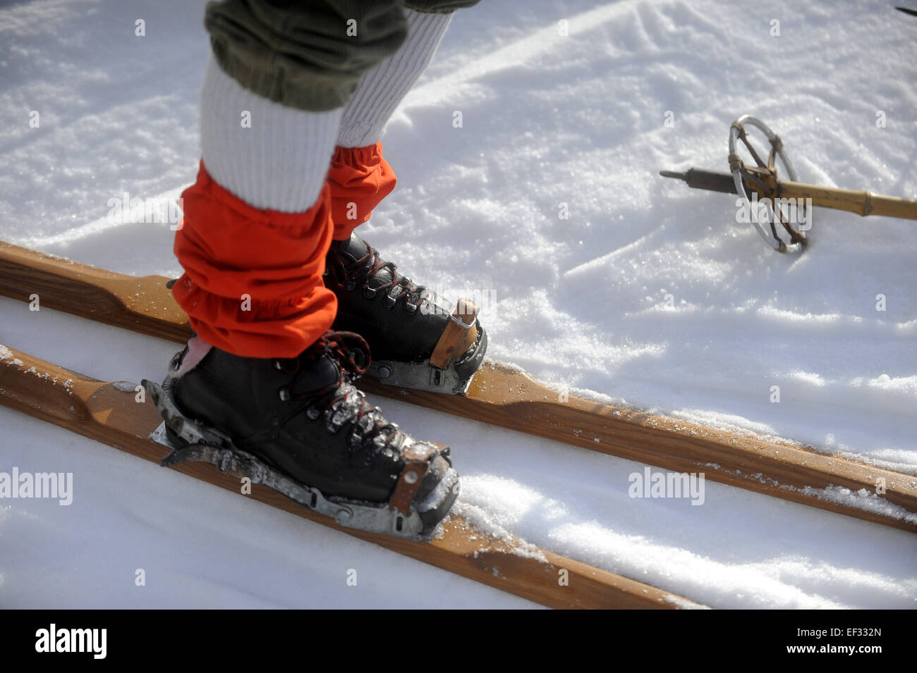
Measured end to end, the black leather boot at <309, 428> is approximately 30.0 cm.
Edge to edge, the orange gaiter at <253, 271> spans 14.7 cm.
